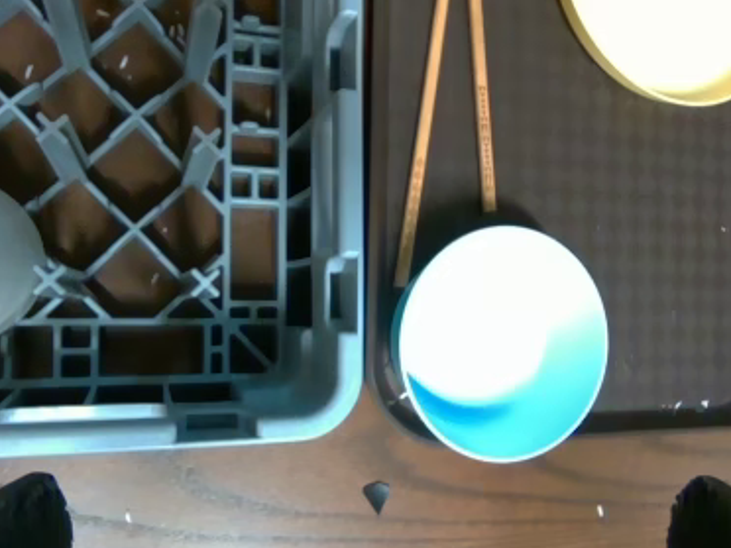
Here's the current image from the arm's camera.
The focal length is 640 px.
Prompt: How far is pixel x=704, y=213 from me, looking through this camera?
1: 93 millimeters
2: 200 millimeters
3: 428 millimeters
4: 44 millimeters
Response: 3: 428 millimeters

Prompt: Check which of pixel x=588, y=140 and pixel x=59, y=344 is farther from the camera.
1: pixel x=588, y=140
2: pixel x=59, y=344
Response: 1: pixel x=588, y=140

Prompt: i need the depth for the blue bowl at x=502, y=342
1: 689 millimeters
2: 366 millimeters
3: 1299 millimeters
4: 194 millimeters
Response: 2: 366 millimeters

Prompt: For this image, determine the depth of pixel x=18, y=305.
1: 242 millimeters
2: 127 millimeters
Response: 1: 242 millimeters

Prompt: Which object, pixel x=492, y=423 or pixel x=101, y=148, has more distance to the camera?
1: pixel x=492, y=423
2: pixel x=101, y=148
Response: 1: pixel x=492, y=423

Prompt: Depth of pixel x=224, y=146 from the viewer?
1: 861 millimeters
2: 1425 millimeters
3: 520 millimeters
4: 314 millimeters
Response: 4: 314 millimeters

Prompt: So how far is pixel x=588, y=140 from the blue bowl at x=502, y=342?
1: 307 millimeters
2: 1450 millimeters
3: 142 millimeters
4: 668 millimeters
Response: 3: 142 millimeters

